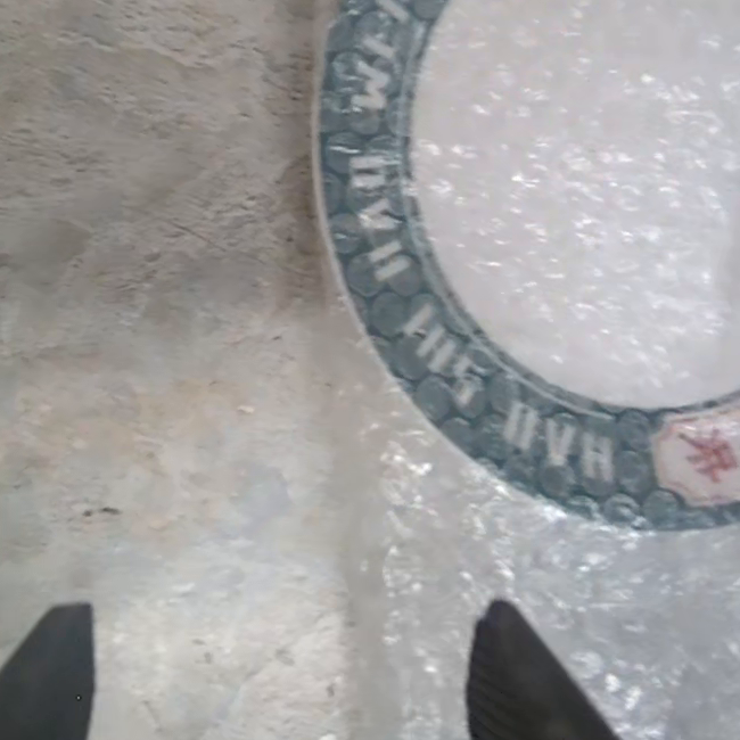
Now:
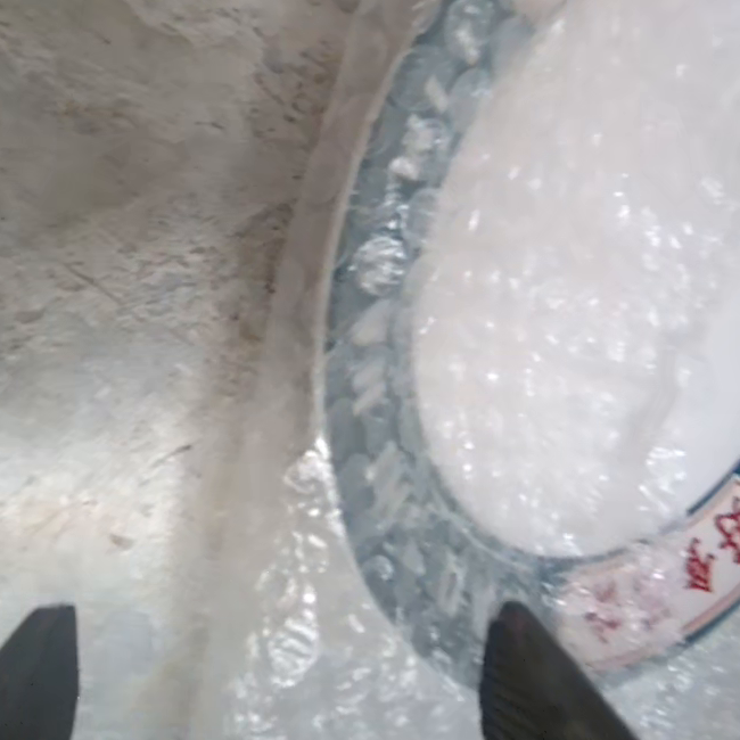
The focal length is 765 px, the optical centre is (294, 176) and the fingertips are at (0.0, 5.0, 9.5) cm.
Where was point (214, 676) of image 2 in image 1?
[347, 523]
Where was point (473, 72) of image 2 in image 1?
[406, 22]
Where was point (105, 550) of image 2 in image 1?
[236, 417]
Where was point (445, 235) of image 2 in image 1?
[435, 141]
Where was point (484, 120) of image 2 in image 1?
[436, 50]
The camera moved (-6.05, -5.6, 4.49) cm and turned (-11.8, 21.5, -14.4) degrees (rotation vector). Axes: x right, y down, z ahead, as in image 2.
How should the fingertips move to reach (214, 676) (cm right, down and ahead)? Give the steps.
Same point in image 1: (347, 523)
Lens distortion: small
Corrected for the turn = (347, 523) rotated by (11.8, -21.5, 14.4) degrees = (-9, 328)
Disparity in y = 328 − 676 = -348 px
Pixels from centre = 328 − 176 = 152 px
Depth = (focal length × move down − pixels from centre × move ahead) / disparity = (765 × (-5.6) − 152 × 4.49) / (-348) = (-4284 − 682.48) / (-348) = -4966.48 / (-348) = 14.3 cm
Right of the camera ≈ -1.5 cm
Down from the camera ≈ 8.7 cm
Offset = (right, down, depth) − fingertips = (-1.5, 8.7, 14.3) − (0.0, 5.0, 9.5) = (-1.5, 3.7, 4.8) cm
Between the fingers? no
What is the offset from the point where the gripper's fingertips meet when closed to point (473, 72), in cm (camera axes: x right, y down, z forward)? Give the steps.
Same point in image 1: (406, 22)
Lens distortion: small
Corrected for the turn = (406, 22) rotated by (11.8, -21.5, 14.4) degrees = (174, -155)
Disparity in x = 174 − 473 = -299 px
Pixels from centre = 174 − 294 = -120 px
Depth = (focal length × move right − pixels from centre × move ahead) / disparity = (765 × (-6.05) − (-120) × 4.49) / (-299) = (-4628.25 − (-538.8)) / (-299) = -4089.45 / (-299) = 13.7 cm
Right of the camera = (x − centre x) × depth / focal length = (473 − 294) × 13.7 / 765 = 3.2 cm
Down from the camera = (y − centre y) × depth / focal length = (72 − 176) × 13.7 / 765 = -1.9 cm
Offset = (right, down, depth) − fingertips = (3.2, -1.9, 13.7) − (0.0, 5.0, 9.5) = (3.2, -6.9, 4.2) cm
Between the fingers? no
